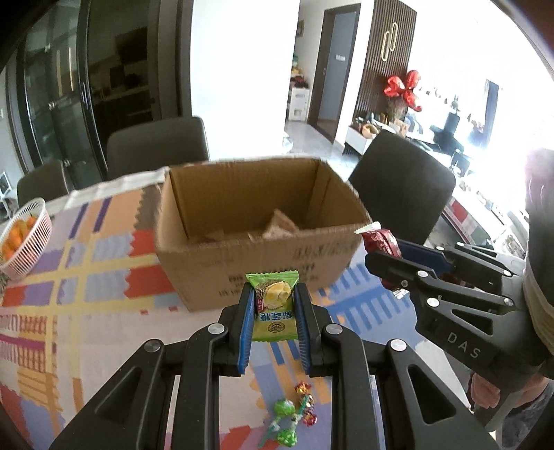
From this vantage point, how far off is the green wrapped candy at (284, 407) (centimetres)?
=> 18.7
